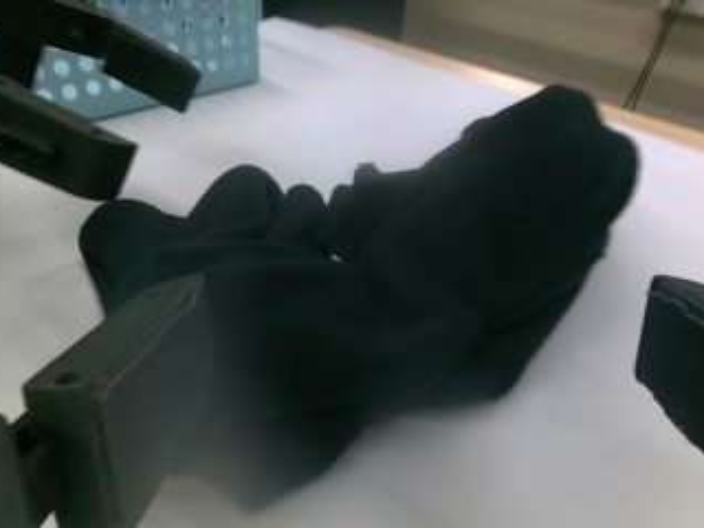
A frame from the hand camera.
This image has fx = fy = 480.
Tell me how far into the scene the point at x=702, y=84 sits, measured from the camera. Report lengths in millimeters. Digits only.
Answer:
1183
Give me the direct distance from the point at x=702, y=84 to the point at x=238, y=469. Report lengths in millimeters. Digits only.
Answer:
1501
nearer the camera? the point at x=454, y=335 or the point at x=122, y=434
Answer:
point at x=122, y=434
Quick one: depth of the point at x=238, y=469? Report lengths in millimeters. Digits only.
Answer:
149
Estimate the distance from the camera to the point at x=636, y=265. Report lengths in millimeters. Digits only.
Answer:
230
How far away does the point at x=542, y=350 sit from the point where this was shot? Report lengths in millimeters. Digits only.
Answer:
189
Is the point at x=333, y=443 more than 300 millimetres from where the picture was taken? (yes/no)
Answer:
no
Could you tell me how far apart the point at x=122, y=434 and the point at x=333, y=443 really are? Report lengths in millimeters. Digits only.
Answer:
92
